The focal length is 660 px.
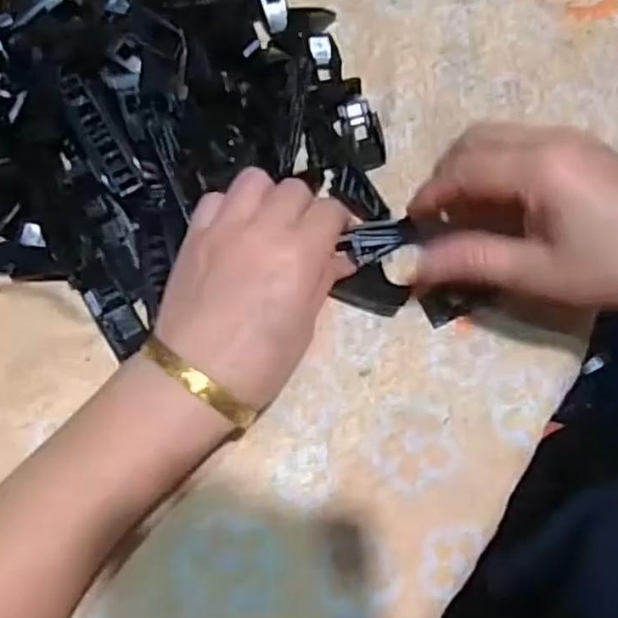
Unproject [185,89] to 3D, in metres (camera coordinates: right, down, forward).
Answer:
(-0.067, -0.121, 0.345)

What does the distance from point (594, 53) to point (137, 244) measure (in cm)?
28.8

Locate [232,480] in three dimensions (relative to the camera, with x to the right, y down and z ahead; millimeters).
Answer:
(-36, 77, 320)

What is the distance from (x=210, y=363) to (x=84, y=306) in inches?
4.10

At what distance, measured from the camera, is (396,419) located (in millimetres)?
324

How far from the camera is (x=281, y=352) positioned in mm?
280

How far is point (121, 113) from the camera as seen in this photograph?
1.135ft

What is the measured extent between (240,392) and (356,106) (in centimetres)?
18.6

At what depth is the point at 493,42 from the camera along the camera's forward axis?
1.248 ft

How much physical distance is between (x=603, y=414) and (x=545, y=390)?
2.096 feet

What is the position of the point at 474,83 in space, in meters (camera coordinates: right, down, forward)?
(0.099, -0.136, 0.374)

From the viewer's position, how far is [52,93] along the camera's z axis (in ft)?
1.11

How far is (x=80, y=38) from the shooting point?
35.2 centimetres

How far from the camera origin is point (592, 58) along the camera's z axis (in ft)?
1.23

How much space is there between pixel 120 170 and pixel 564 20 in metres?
0.28

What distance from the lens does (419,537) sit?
0.31 meters

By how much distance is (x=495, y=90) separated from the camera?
0.37 m

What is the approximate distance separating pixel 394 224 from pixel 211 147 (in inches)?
4.18
